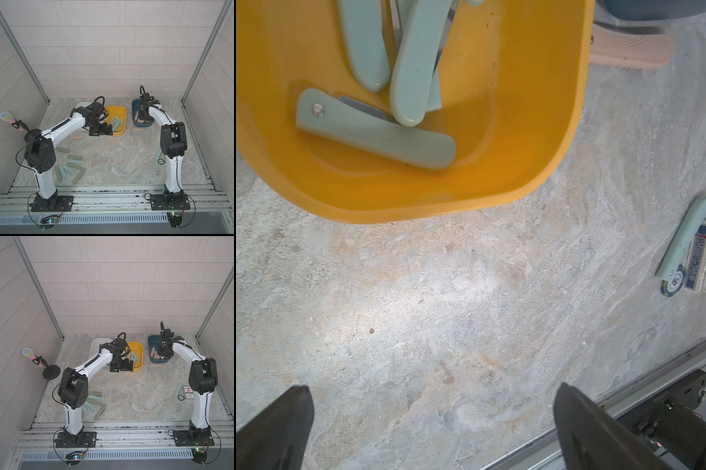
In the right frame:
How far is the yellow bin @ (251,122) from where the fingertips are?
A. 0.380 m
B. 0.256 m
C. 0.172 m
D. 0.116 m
D.
